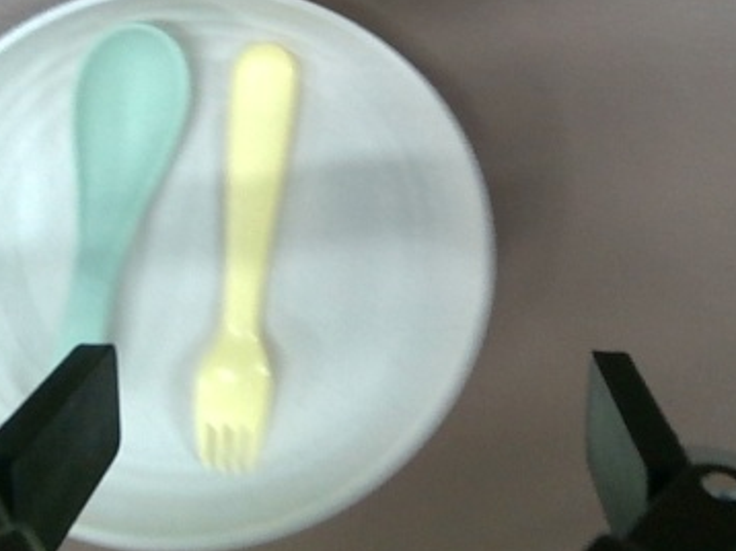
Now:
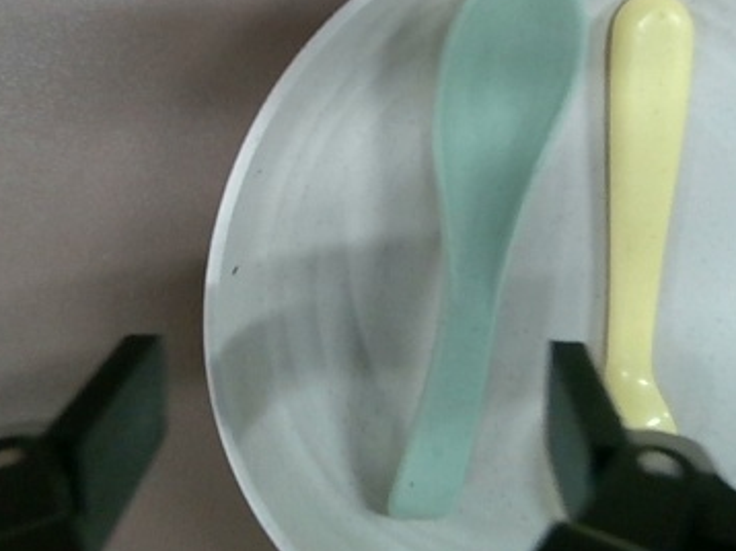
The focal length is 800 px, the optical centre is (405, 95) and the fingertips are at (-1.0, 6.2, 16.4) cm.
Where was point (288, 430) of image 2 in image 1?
out of view
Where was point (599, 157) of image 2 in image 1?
[223, 164]
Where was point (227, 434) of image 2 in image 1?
out of view
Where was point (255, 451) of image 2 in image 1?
out of view
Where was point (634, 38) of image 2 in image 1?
[245, 79]
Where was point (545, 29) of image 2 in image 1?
[154, 77]
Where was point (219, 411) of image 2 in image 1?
out of view
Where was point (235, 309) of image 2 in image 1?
out of view
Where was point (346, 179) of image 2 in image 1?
[17, 171]
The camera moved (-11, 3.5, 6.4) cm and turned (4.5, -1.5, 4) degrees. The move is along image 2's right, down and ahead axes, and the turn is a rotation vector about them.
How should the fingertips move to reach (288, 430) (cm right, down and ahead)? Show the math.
Match in image 1: out of view, so can't triangulate
Estimated depth ≈ 20.5 cm
Right of the camera = (x − centre x) × depth / focal length = (288 − 405) × 20.5 / 800 = -3.0 cm
Down from the camera = (y − centre y) × depth / focal length = (430 − 95) × 20.5 / 800 = 8.6 cm
From the fingertips = (right, down, depth) − fingertips = (-3.0, 8.6, 20.5) − (-1.0, 6.2, 16.4) = (-2.0, 2.4, 4.1) cm
Between the fingers? no
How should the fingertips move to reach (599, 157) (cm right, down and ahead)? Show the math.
Match in image 1: (223, 164)
Lens distortion: small
Corrected for the turn = (223, 164) rotated by (-4.5, 1.5, -4) degrees = (251, 239)
Disparity in x = 251 − 599 = -348 px
Pixels from centre = 251 − 405 = -154 px
Depth = (focal length × move right − pixels from centre × move ahead) / disparity = (800 × (-11) − (-154) × 6.4) / (-348) = (-8800 − (-985.6)) / (-348) = -7814.4 / (-348) = 22.5 cm
Right of the camera = (x − centre x) × depth / focal length = (599 − 405) × 22.5 / 800 = 5.5 cm
Down from the camera = (y − centre y) × depth / focal length = (157 − 95) × 22.5 / 800 = 1.7 cm
From the fingertips = (right, down, depth) − fingertips = (5.5, 1.7, 22.5) − (-1.0, 6.2, 16.4) = (6.5, -4.5, 6.1) cm
Between the fingers? no
